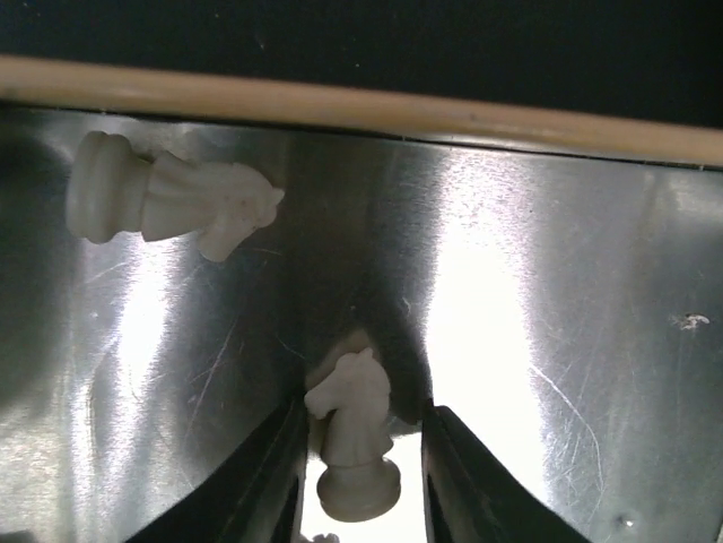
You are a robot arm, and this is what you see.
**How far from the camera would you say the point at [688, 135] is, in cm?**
Roughly 6.9 cm.

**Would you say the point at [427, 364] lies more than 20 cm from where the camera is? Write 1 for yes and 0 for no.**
0

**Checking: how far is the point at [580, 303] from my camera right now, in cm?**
Roughly 9.7 cm.

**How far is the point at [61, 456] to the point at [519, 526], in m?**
Roughly 0.094 m.

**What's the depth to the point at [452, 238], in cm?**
Roughly 9.0 cm.

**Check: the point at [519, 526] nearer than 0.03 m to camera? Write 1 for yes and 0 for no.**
0

